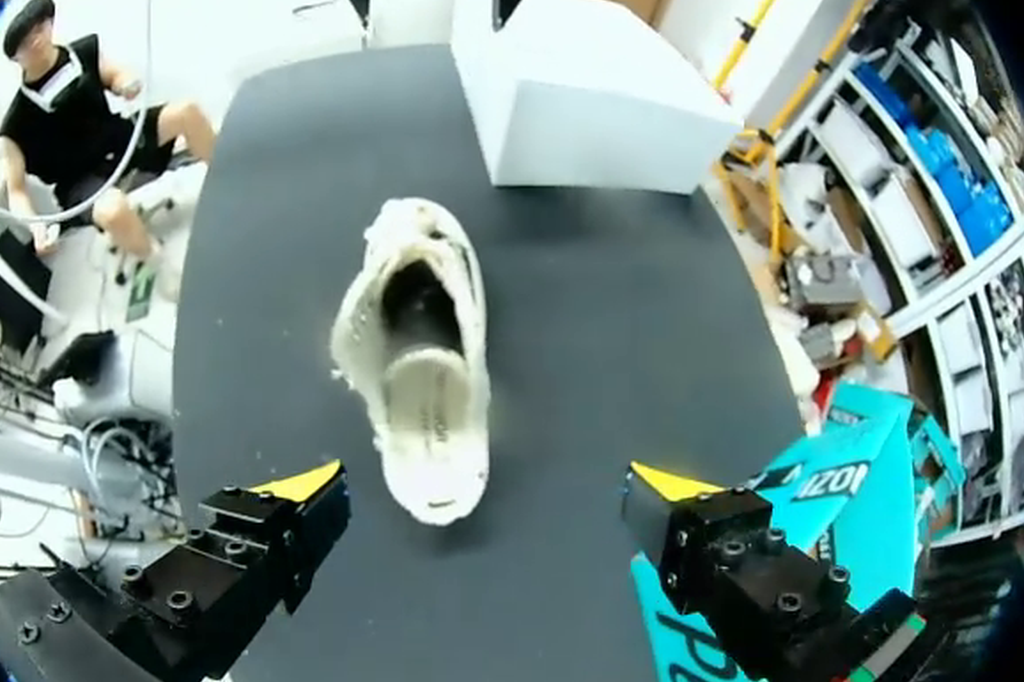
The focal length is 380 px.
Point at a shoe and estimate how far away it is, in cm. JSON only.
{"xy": [418, 364], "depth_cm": 23.2}
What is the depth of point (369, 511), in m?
0.258
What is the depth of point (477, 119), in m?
0.419
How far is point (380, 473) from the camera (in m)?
0.270
